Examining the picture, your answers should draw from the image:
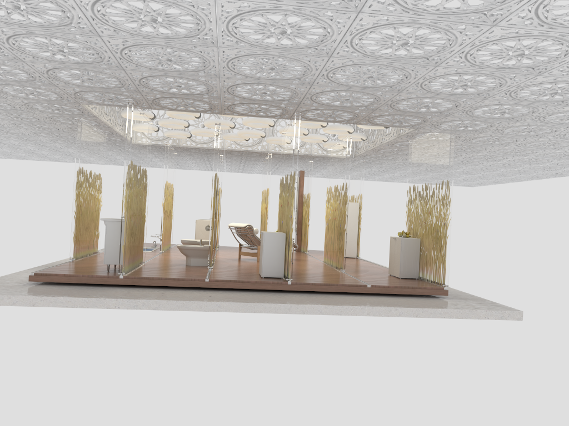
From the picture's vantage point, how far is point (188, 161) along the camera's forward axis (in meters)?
17.5

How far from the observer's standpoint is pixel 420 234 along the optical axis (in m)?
8.82

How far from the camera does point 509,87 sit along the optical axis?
6.29 m

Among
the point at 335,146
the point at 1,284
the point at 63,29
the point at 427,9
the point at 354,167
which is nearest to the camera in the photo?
the point at 427,9

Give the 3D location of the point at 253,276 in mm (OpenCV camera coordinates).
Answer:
(-501, 1034, 8012)

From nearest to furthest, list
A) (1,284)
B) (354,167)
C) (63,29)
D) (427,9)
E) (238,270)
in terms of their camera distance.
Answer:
(427,9)
(63,29)
(1,284)
(238,270)
(354,167)

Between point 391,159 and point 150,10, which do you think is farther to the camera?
point 391,159

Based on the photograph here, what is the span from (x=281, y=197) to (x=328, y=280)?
5.99 ft

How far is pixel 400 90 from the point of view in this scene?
6.68 m

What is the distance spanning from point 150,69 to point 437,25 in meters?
3.62

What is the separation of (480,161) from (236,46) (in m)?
10.1

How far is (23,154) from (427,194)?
15.2 m

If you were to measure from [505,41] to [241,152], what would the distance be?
10.0 metres

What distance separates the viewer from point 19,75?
6942mm

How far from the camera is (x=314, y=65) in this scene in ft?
19.1

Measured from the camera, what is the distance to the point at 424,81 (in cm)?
621

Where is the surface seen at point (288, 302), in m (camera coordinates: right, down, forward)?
(0.06, 1.22, 6.72)

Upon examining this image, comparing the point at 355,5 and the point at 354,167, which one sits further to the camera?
the point at 354,167

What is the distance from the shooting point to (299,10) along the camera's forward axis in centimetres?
429

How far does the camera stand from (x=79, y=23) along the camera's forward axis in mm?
4860

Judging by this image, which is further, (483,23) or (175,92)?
(175,92)

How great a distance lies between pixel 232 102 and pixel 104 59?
2.38 m

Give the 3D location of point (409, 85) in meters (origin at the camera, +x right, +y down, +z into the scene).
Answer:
(1.64, -1.67, 6.46)
